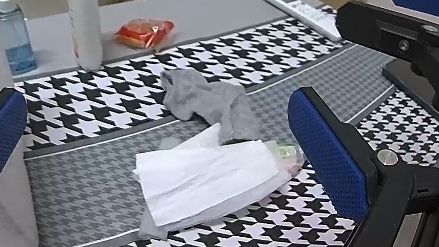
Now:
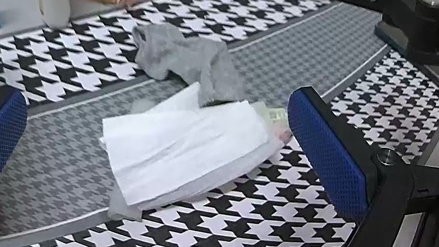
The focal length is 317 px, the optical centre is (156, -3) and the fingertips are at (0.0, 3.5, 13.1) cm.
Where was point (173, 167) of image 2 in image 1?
[196, 195]
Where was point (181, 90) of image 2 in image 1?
[204, 130]
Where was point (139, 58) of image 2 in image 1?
[167, 100]
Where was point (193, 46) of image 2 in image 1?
[215, 91]
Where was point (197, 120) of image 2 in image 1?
[218, 156]
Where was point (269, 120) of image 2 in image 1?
[280, 156]
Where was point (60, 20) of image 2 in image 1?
[94, 63]
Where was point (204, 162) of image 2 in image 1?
[223, 191]
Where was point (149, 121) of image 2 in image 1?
[176, 156]
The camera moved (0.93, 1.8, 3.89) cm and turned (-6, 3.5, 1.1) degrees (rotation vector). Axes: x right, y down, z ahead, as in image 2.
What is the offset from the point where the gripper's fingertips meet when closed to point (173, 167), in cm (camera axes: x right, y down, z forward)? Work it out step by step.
In image 1: (196, 195)
Lens distortion: too large to triangulate
Estimated depth ~ 18.8 cm
Right of the camera ~ 1.1 cm
Down from the camera ~ 11.2 cm
From the fingertips = (right, down, depth) - fingertips = (1.1, 11.2, 18.8) - (0.0, 3.5, 13.1) = (1.1, 7.7, 5.7) cm
Between the fingers? no
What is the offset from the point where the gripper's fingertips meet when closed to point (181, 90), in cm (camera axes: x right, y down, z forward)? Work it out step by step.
In image 1: (204, 130)
Lens distortion: too large to triangulate
Estimated depth ~ 27.1 cm
Right of the camera ~ 2.2 cm
Down from the camera ~ 8.2 cm
From the fingertips = (right, down, depth) - fingertips = (2.2, 8.2, 27.1) - (0.0, 3.5, 13.1) = (2.2, 4.7, 14.0) cm
Between the fingers? no
